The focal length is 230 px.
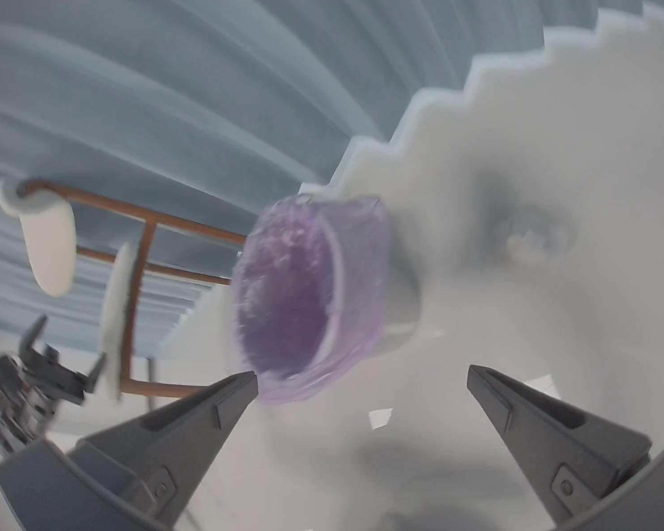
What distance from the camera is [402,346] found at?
393 millimetres

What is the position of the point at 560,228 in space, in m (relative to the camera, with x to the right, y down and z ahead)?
(0.342, -0.055, 0.246)

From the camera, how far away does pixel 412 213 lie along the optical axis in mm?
442

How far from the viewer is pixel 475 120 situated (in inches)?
14.88

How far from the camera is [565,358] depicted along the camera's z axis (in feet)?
0.682

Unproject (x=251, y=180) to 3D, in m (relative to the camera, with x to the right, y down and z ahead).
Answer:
(-0.217, -0.223, 0.584)

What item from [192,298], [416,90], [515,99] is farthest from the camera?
[192,298]

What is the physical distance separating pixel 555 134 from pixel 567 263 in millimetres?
244

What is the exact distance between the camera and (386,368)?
40.5 cm

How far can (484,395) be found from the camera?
7.3 cm

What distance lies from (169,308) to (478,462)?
151.8cm

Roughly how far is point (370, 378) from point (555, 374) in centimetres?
32.2

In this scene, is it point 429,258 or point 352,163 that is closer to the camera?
point 429,258

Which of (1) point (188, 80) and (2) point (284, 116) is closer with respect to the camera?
(1) point (188, 80)

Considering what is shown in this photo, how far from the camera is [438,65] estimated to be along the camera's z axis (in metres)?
0.344

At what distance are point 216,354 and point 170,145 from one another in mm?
852

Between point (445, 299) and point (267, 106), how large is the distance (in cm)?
51.8

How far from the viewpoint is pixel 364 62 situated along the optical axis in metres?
0.355

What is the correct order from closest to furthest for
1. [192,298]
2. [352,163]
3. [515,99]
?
[515,99] → [352,163] → [192,298]

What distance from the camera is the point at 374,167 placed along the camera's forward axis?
544mm

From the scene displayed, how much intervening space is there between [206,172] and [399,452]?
0.729m

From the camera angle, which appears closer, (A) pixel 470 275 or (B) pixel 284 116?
(A) pixel 470 275

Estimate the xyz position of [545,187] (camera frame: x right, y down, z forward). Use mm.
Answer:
(345, -128, 268)
